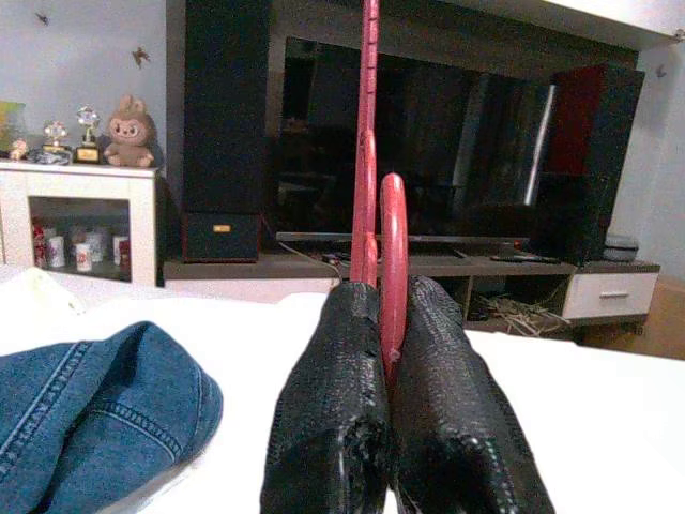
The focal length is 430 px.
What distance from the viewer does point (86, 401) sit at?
0.854 ft

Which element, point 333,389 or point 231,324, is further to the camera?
point 231,324

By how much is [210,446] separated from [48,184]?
43.56 inches

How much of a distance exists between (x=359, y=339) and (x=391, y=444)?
16mm

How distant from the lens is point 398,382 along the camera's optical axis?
0.231 feet

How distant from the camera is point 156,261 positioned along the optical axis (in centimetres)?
123.8

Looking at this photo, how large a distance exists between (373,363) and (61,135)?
160.7cm

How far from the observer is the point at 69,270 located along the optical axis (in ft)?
3.97

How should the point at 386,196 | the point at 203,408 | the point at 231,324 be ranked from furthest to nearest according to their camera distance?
the point at 231,324, the point at 203,408, the point at 386,196

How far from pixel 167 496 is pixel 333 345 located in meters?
0.26

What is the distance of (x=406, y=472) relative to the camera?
0.06 meters

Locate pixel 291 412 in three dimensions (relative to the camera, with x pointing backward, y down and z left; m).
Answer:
(-0.062, 0.023, 0.008)

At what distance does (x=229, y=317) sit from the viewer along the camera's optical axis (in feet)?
1.71

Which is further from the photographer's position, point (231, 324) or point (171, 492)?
point (231, 324)

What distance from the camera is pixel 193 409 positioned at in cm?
30.6

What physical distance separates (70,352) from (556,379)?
1.528ft

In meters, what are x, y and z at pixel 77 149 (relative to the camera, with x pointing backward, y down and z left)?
(-1.342, -0.321, 0.847)

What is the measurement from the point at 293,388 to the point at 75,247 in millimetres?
1373

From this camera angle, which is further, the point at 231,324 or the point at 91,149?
the point at 91,149

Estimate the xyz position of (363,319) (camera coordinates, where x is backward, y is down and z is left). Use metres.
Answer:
(-0.075, 0.012, -0.003)

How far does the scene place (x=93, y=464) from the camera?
24.9 cm

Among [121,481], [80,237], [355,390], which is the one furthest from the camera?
[80,237]

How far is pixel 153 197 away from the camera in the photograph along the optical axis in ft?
3.93
